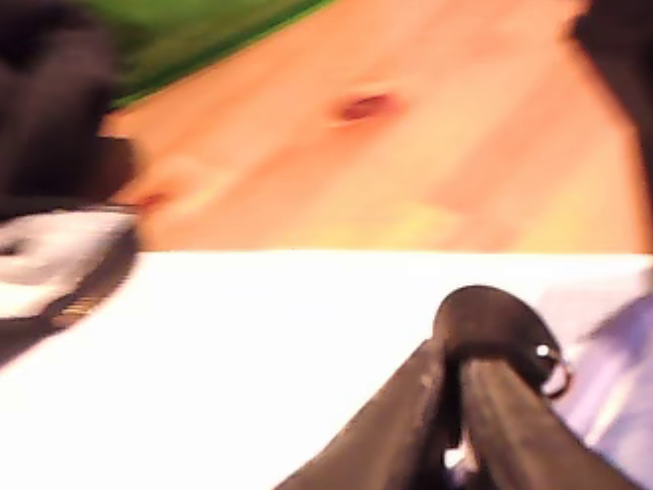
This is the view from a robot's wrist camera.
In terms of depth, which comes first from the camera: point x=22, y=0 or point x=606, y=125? Point x=606, y=125
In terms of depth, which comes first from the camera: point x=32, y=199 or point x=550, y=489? Point x=550, y=489
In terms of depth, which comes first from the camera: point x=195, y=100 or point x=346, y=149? Point x=346, y=149
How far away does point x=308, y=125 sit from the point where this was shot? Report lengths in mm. 424mm
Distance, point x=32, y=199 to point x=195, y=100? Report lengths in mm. 119mm
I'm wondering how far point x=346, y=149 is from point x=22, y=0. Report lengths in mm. 158mm
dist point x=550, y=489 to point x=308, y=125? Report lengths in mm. 347mm
